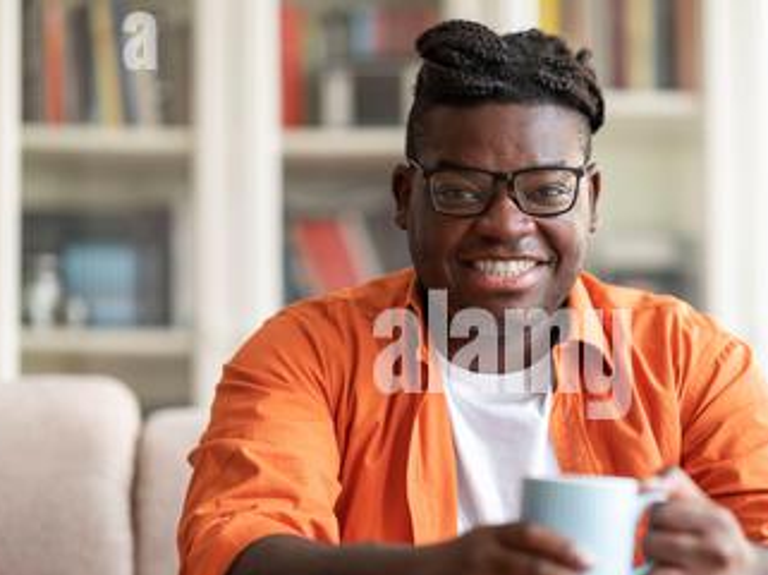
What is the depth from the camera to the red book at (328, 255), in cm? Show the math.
Opposite edges: (312, 218), (338, 289)
Actual span across the view ~ 12.6 cm
Apparent span = sqrt((338 - 312)**2 + (289 - 218)**2) = 76 px
Focal length ~ 1490 px
Depth = focal length * actual span / apparent span = 1490 * 12.6 / 76 = 247.0 cm
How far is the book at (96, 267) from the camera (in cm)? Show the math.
Opposite edges: (22, 267), (171, 267)
Actual span across the view ~ 24.9 cm
Apparent span = 171 - 22 = 149 px
Depth = focal length * actual span / apparent span = 1490 * 24.9 / 149 = 249.0 cm
